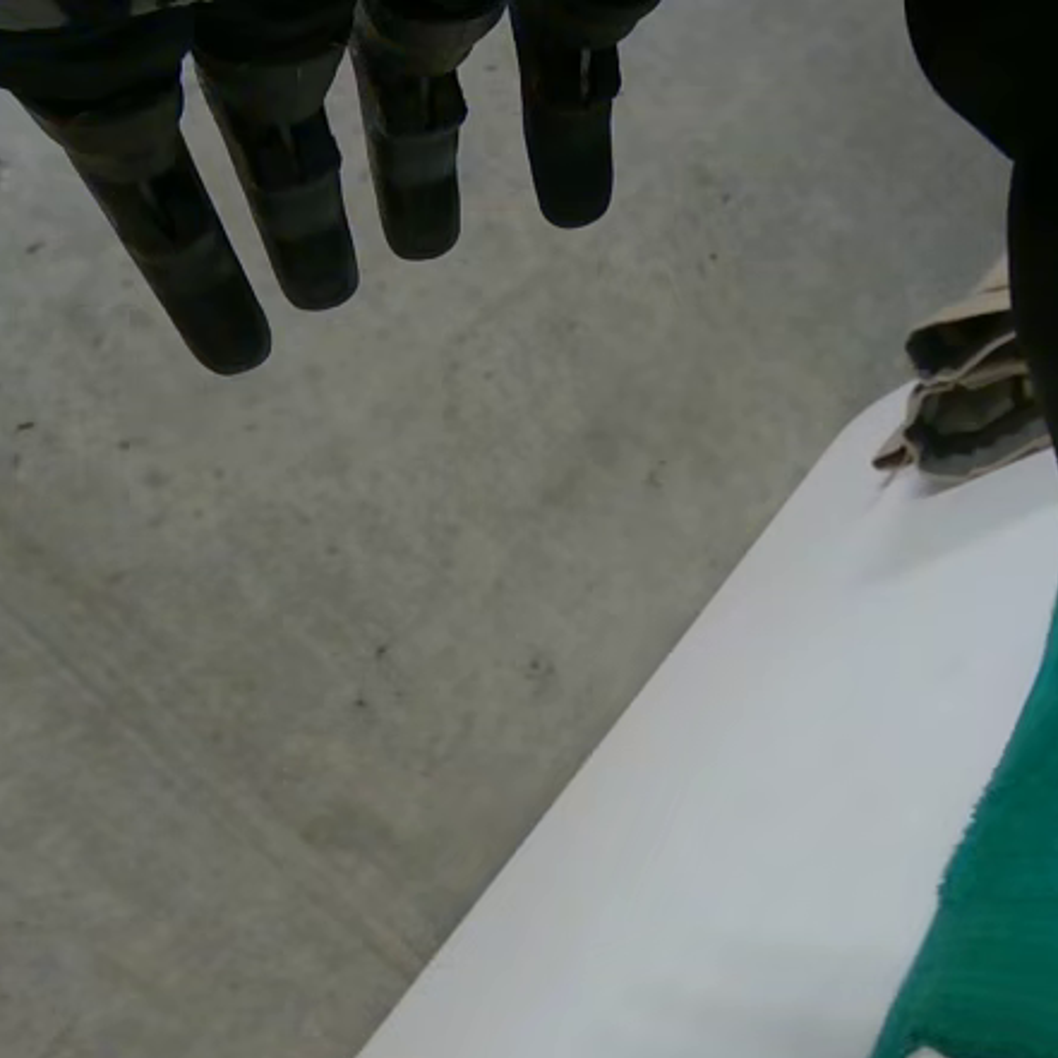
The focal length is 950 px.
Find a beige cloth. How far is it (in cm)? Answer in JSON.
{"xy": [972, 421], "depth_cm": 56.1}
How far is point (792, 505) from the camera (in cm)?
84.4
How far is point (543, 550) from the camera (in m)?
0.742
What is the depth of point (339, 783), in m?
0.627
